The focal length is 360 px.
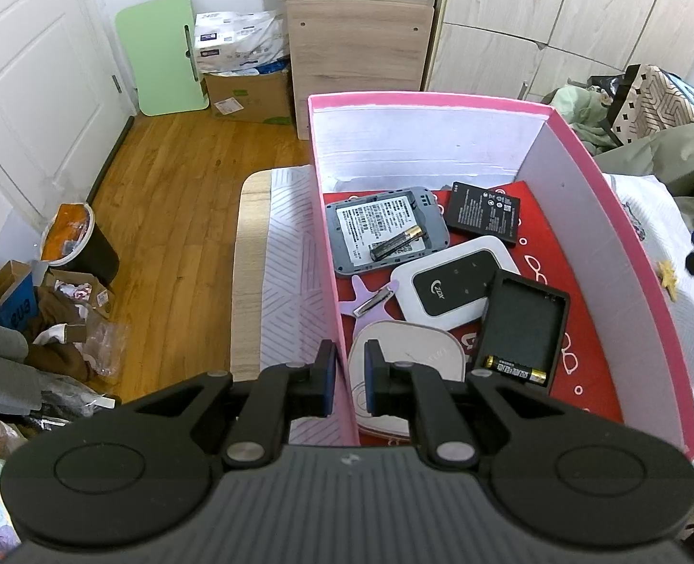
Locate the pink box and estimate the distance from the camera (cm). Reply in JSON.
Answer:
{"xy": [620, 237], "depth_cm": 19.8}

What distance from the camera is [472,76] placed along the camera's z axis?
1.032 metres

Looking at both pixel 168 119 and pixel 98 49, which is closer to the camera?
pixel 98 49

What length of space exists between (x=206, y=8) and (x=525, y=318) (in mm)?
1580

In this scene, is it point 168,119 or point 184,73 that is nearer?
point 184,73

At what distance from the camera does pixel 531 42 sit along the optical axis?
865 millimetres

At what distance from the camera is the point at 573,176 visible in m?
0.238

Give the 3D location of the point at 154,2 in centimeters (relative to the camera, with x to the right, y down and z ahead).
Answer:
(-79.8, -112.9, 95.7)

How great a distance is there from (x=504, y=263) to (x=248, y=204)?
0.225m

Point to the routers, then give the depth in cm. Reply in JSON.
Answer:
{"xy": [453, 280], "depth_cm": 25.9}

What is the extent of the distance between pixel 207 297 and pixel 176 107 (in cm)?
102.3

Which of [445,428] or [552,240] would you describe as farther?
[552,240]

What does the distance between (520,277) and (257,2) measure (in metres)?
1.445

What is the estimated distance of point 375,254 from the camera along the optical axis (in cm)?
26.3

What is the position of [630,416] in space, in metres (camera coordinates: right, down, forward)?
(0.208, 0.103, 0.188)

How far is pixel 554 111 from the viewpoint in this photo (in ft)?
0.791

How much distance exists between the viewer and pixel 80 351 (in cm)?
81.9

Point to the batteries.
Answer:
(515, 370)

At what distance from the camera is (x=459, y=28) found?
34.12 inches

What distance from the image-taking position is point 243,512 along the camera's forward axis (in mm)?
45
